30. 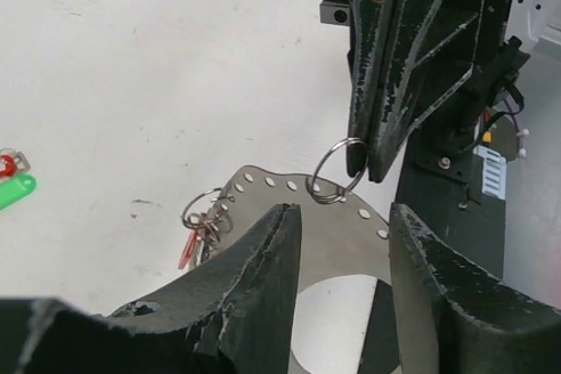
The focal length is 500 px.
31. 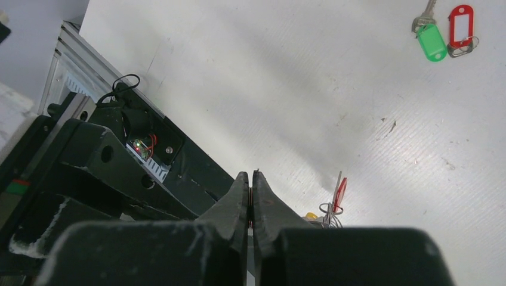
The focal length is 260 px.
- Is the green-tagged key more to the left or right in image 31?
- right
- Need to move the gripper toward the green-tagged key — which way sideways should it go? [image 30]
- left
